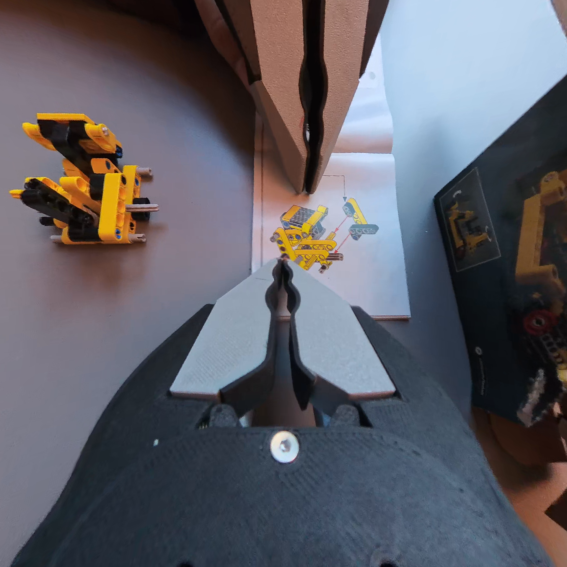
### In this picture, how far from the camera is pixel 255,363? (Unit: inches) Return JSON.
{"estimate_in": 2.8}

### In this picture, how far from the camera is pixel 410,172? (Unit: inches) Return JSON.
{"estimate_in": 6.9}

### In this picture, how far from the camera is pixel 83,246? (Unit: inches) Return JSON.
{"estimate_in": 6.1}

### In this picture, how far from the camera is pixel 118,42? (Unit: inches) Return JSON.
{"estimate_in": 7.4}

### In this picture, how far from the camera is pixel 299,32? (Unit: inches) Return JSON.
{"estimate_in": 4.4}

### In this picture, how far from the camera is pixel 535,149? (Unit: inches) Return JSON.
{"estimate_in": 4.0}

